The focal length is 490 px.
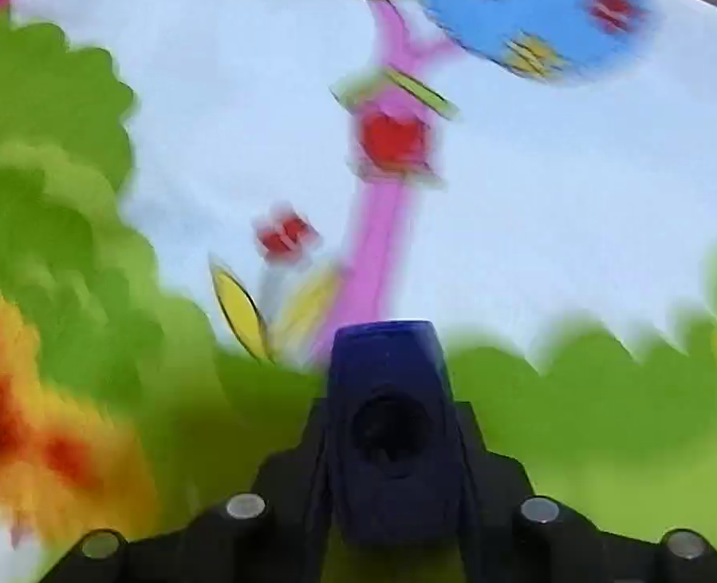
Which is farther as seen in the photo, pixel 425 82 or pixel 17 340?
pixel 425 82

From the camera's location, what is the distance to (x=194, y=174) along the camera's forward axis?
154 millimetres

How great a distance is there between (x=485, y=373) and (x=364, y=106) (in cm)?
9.9

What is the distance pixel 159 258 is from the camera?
14.4 cm

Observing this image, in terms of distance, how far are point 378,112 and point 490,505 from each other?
0.432 feet

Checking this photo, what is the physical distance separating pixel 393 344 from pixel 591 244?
0.085 meters

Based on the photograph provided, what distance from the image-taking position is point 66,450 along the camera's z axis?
114 millimetres

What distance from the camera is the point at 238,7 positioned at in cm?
17.0

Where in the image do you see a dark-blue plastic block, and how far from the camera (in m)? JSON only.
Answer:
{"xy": [388, 419], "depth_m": 0.105}

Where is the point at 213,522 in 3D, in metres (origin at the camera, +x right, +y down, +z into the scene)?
(-0.026, 0.040, 0.077)

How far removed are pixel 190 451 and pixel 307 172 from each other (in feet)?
0.310

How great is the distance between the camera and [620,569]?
6.5 centimetres

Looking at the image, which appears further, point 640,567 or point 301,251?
point 301,251

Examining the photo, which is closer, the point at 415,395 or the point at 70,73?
the point at 415,395

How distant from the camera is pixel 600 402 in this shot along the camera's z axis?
12.9cm

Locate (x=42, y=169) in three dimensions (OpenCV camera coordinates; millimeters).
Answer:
(-96, -36, 124)

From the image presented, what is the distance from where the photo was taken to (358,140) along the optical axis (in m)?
0.162

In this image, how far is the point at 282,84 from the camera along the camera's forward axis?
0.165 metres
